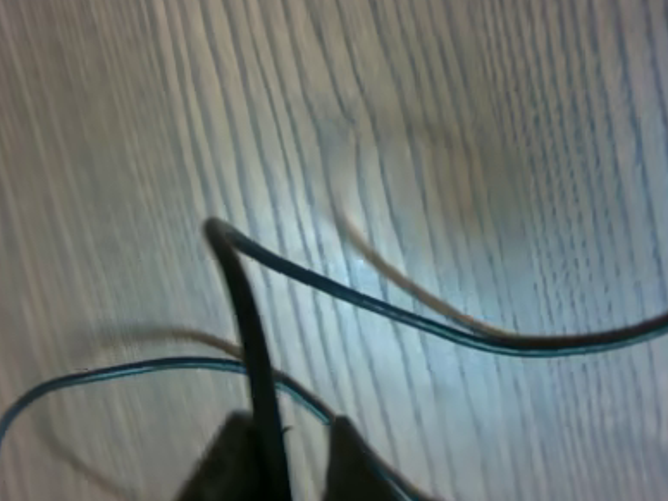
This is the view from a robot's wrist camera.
Camera-to-pixel <90, 154> range? Round it.
About 22 cm.

Depth estimate for pixel <117, 384>, please. Round it.
About 24 cm from the camera.

Determine the distance from pixel <12, 109> to pixel <117, 384>. Round it.
They're about 12 cm apart.

how far away is pixel <12, 109> from the camera in this shot
Round it.
Looks like 22 cm.

